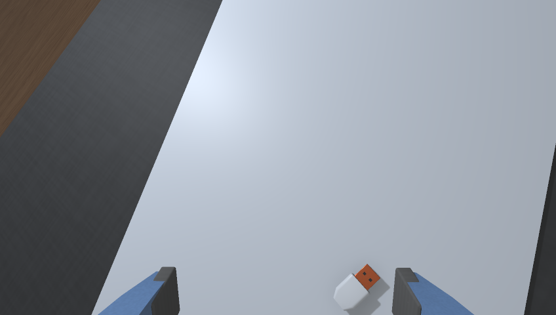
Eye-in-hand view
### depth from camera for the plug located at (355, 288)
8.2 inches

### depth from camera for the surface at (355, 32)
10.6 inches

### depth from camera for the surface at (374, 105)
9.7 inches

